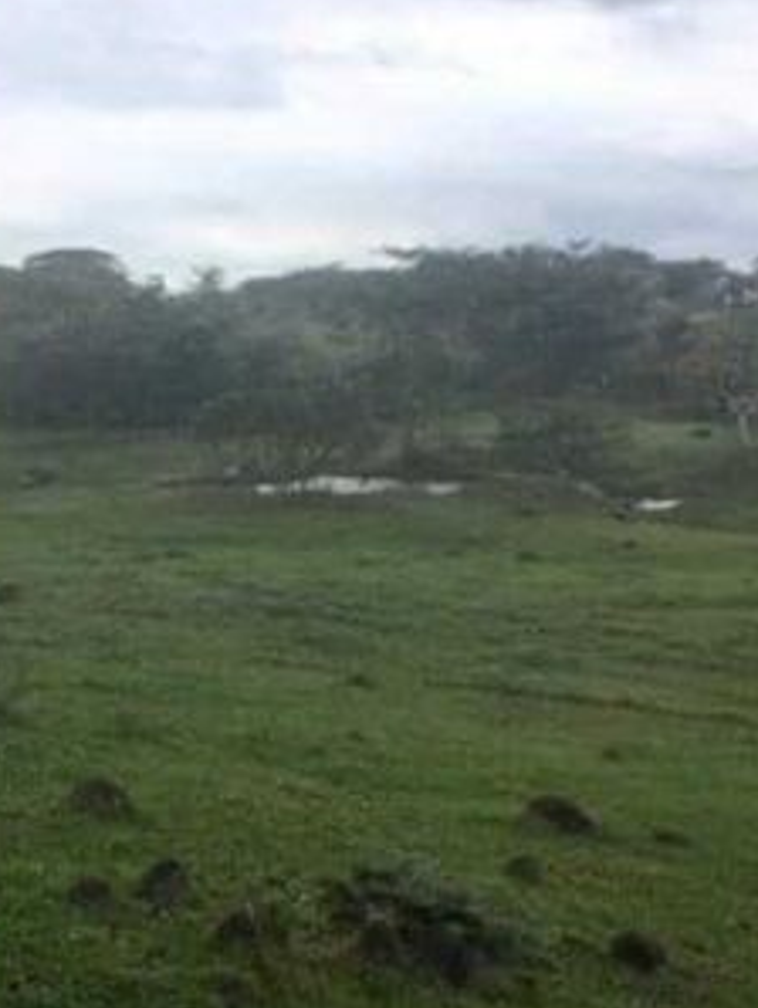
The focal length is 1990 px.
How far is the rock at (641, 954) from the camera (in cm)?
1215.6
